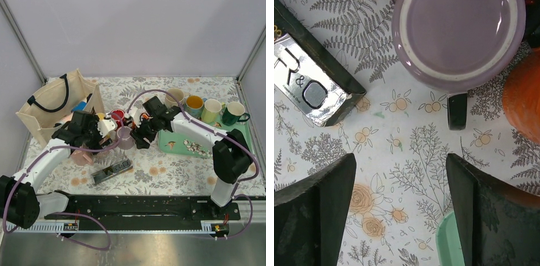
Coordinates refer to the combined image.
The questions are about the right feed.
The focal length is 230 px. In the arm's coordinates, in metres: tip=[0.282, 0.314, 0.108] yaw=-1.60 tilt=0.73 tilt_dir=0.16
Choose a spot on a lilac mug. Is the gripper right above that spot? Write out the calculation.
Lilac mug: pixel (457, 37)
Spot straight below the gripper: (414, 134)
Error right in the image ≈ 0.036 m
Error up in the image ≈ 0.078 m
Image right, in the arm's axes = (cos(yaw), sin(yaw)) = (cos(-1.60), sin(-1.60)) = (-0.029, -1.000)
Image up, in the arm's axes = (-sin(yaw), cos(yaw)) = (1.000, -0.029)
Move = error right × image right + error up × image up = 0.036 × (-0.029, -1.000) + 0.078 × (1.000, -0.029) = (0.077, -0.038) m
New position = tip + move = (0.282, 0.314) + (0.077, -0.038) = (0.359, 0.276) m
Distance to move = √(0.077² + (-0.038)²) = 0.086 m
Lined up (within 0.02 m)? 0.086 ≥ 0.02, so no
